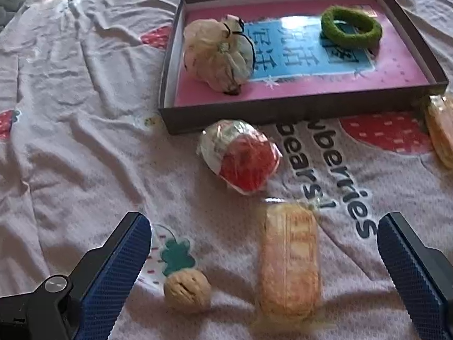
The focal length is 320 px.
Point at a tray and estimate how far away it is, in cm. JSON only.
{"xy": [304, 112], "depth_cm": 31.9}
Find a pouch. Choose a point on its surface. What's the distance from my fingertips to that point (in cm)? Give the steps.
Where the fingertips would meet: pixel (266, 212), depth ≈ 13.1 cm
Pouch: pixel (217, 55), depth ≈ 33.8 cm
Ahead = object depth − fingertip depth = 33.8 − 13.1 = 20.7 cm
Right of the fingertips ≈ -5.3 cm
Down from the fingertips ≈ -11.3 cm
Distance = √(ahead² + right² + down²) = √(20.7² + (-5.3)² + (-11.3)²) = 24.2 cm
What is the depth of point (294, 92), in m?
0.344
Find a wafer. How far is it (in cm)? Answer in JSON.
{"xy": [291, 262], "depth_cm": 20.3}
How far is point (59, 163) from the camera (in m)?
0.285
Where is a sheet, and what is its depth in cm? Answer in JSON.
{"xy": [63, 136], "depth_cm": 31.1}
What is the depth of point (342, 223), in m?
0.248
